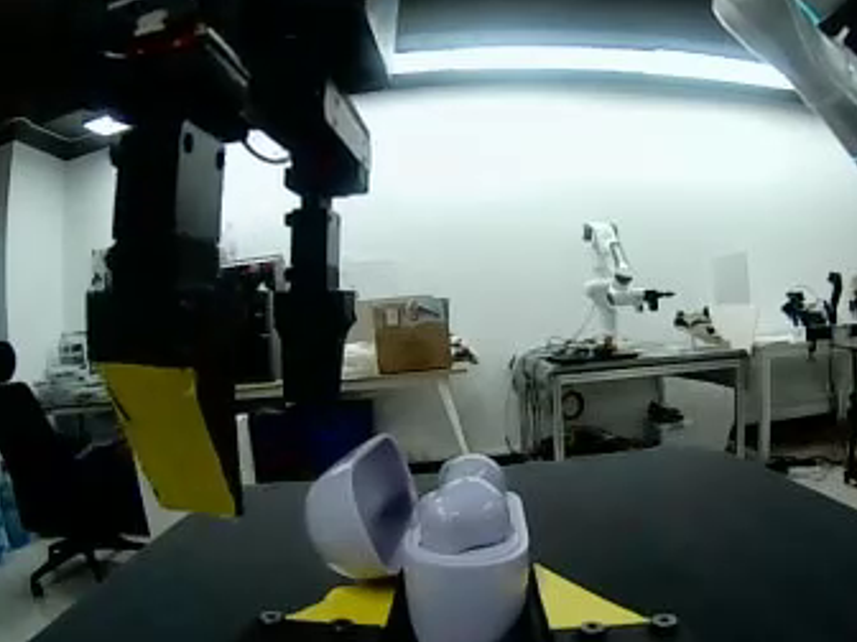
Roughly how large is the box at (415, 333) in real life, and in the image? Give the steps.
Actual size ~ 33.1 cm
Edges: (375, 337), (447, 331)
Size in pixels = sqrt((447 - 375)**2 + (337 - 331)**2) = 72 px
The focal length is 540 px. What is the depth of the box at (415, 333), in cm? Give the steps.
Depth = focal length * actual size / size in pixels = 540 * 33.1 / 72 = 248.2 cm
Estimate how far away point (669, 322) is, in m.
3.07
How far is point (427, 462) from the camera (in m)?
3.14
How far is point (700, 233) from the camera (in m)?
3.12
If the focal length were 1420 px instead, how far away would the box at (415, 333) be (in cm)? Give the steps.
Depth = focal length * actual size / size in pixels = 1420 * 33.1 / 72 = 652.8 cm
